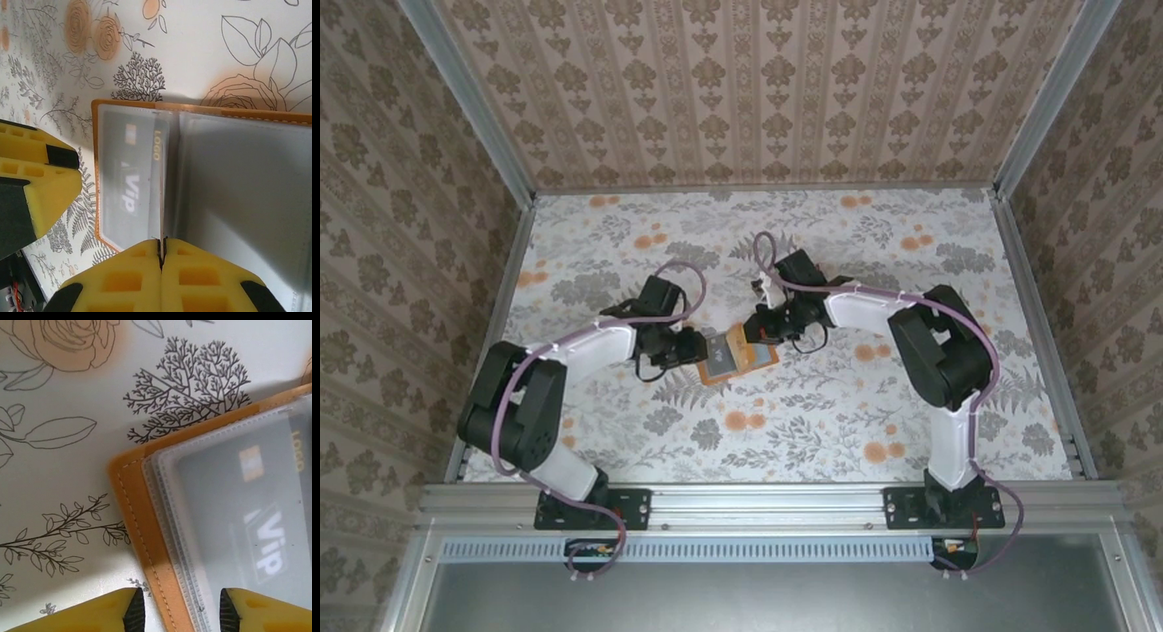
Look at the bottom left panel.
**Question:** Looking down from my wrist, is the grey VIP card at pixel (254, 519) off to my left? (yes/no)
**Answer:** No

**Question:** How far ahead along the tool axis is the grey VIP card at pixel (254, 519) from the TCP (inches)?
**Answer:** 1.2

